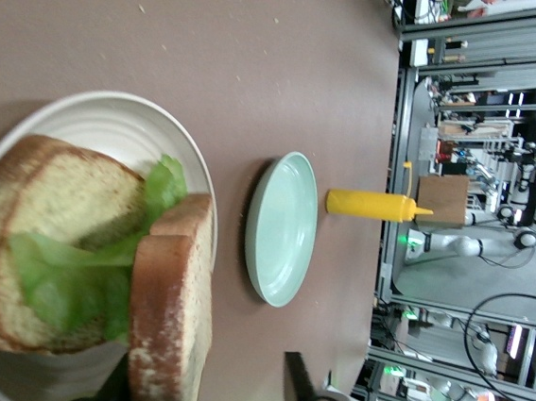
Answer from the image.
does the tool need to go right to center on the lettuce at (73, 279)
No
What is the forward (approach-axis) distance from the jaw tips to the lettuce at (73, 279)? (Unit: millimetres) Answer in a sentence.
The lettuce at (73, 279) is 26 mm ahead.
What distance lies between the bottom slice at (44, 203) and the tips of the gripper? (Unit: millimetres) Tell me briefly.
106 mm away.
Distance from the jaw tips to the plate at (111, 118) along the approach axis? (Unit: millimetres) Tell me briefly.
About 67 mm.
Which way, and how far, should the hand shift sideways to be centered on the plate at (111, 118)? (Unit: millimetres) Tell me briefly.
Estimate: 66 mm left.
